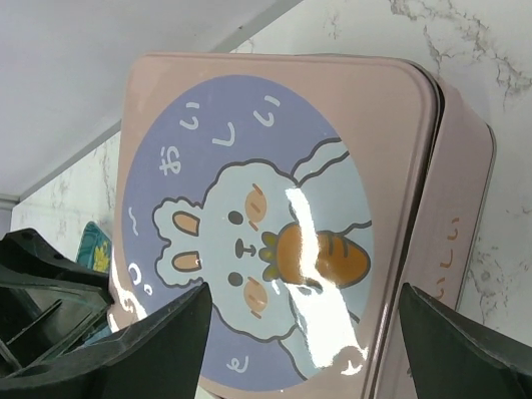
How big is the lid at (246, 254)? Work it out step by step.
Physical size ≈ 17.5 cm
Opposite edges: (214, 393), (293, 57)
Size in the image = √((293 − 214)² + (393 − 57)²) = 345 px
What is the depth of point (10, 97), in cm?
46.7
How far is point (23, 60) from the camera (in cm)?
40.0
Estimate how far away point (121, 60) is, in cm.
40.3
